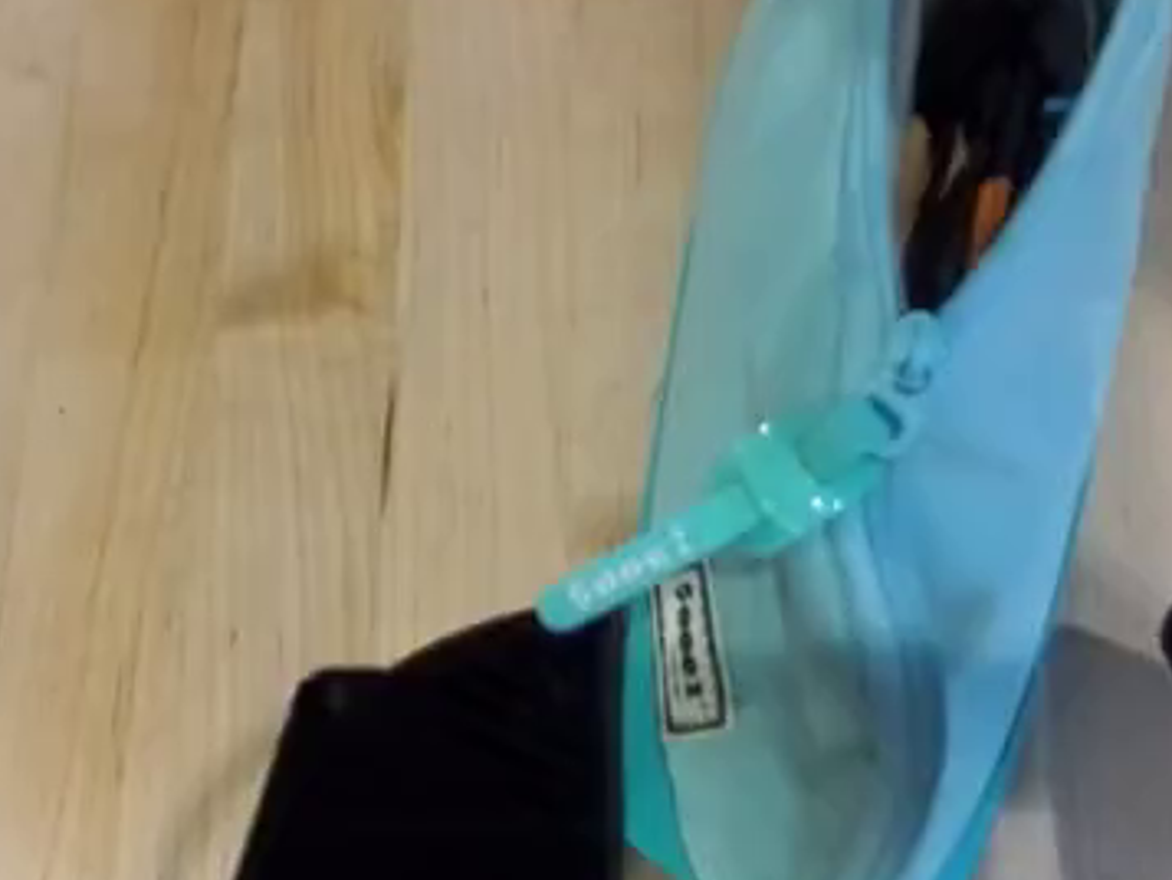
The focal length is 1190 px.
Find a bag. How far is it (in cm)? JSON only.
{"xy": [845, 563], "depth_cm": 19.0}
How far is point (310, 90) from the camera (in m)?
0.316
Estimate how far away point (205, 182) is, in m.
0.312
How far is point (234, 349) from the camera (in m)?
0.300
